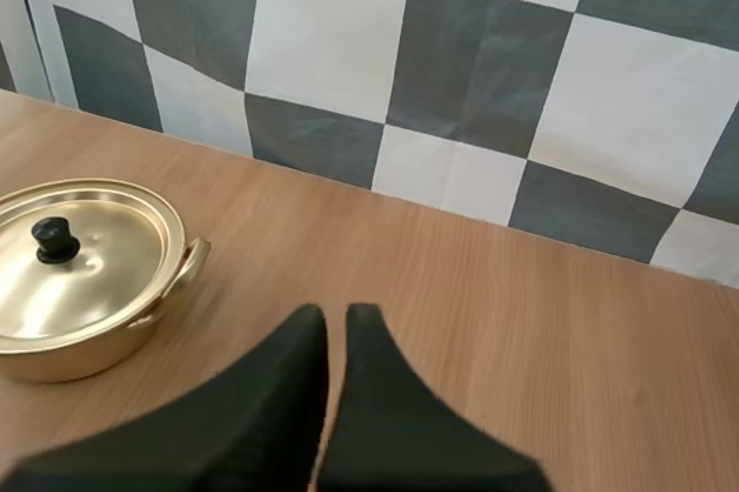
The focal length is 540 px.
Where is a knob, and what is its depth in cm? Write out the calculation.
Position in the image: (58, 247)
Edges: (50, 218), (61, 262)
Size in pixels = sqrt((61 - 50)^2 + (262 - 218)^2) = 45 px
Physical size ≈ 3.3 cm
Distance from the camera = focal length * physical size / size in pixels = 540 * 3.3 / 45 = 39.6 cm
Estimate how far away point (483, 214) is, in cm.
59.5
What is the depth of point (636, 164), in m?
0.521
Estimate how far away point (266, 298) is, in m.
0.471
